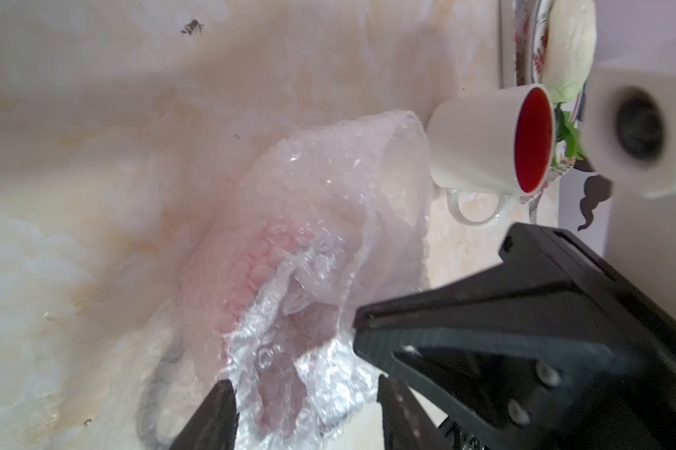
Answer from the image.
> Should the gripper move down or up in the image to stay away from the white mug at (x=491, y=132)?
A) down
B) up
A
> Image question: is the white mug at (x=491, y=132) up or down from the bubble wrap at (x=267, y=329)?
A) up
B) down
A
> Which way, left or right, should the bubble wrap at (x=267, y=329) be dragged across the image to reach the white mug at (x=491, y=132)?
A) right
B) left
A
> Is the white mug at (x=491, y=132) supposed to come closer to the camera or go farther from the camera to get to the bubble wrap at (x=267, y=329)?
A) closer
B) farther
A
